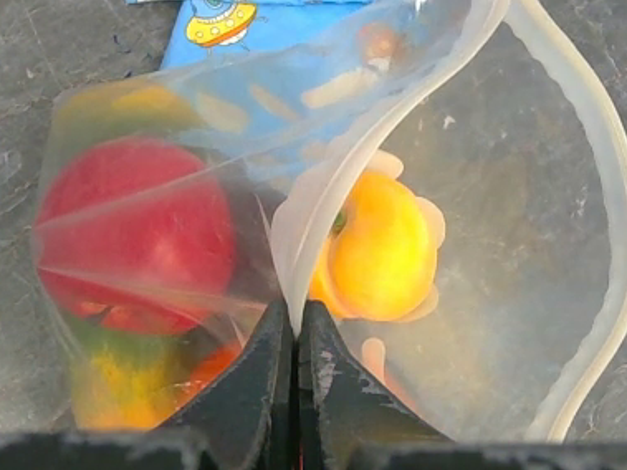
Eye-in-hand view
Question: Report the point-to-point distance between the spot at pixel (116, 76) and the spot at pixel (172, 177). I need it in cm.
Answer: 13.8 centimeters

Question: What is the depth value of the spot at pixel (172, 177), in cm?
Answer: 25.4 centimeters

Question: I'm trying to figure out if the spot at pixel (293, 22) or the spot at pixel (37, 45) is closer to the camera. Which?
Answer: The spot at pixel (37, 45)

